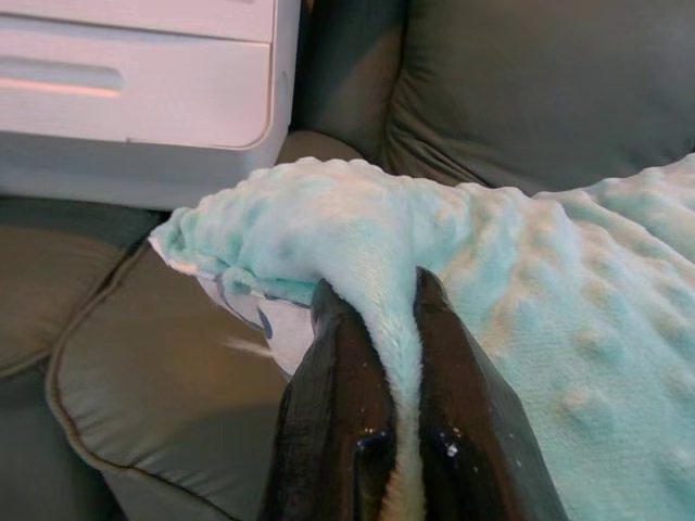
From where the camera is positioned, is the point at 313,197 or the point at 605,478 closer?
the point at 605,478

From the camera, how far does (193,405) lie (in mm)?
372

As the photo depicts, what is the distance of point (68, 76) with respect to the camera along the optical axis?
0.384 meters

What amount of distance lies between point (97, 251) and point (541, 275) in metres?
0.484

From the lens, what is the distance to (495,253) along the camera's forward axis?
0.391 feet

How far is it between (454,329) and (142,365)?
14.80 inches

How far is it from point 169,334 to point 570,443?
0.386 meters

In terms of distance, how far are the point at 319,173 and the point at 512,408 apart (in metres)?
0.084

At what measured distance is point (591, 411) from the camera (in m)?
0.086

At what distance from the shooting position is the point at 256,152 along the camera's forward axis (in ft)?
1.426

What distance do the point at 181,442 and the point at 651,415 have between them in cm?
35.7

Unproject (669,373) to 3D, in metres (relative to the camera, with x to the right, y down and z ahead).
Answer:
(0.067, 0.025, 0.093)

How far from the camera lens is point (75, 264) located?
1.479 ft

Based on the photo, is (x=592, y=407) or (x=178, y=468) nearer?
(x=592, y=407)

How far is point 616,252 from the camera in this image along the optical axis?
0.130 meters

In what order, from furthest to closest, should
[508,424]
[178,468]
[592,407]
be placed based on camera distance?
[178,468] > [592,407] > [508,424]

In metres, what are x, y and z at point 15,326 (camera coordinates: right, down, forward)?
(-0.300, 0.061, 0.389)

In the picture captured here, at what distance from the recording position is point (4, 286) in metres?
0.416

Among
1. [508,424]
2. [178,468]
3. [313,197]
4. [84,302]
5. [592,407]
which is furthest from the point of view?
[84,302]

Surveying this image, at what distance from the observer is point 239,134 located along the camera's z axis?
0.408 m

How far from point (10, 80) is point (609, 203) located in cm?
47.2

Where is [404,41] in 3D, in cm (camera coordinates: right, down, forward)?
(8.9, -37.6, 76.3)

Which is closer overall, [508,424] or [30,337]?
[508,424]
